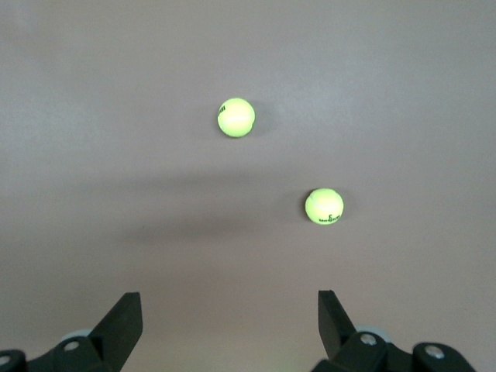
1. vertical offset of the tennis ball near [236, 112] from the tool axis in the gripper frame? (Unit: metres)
0.146 m up
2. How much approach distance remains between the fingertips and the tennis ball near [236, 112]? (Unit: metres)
0.371 m
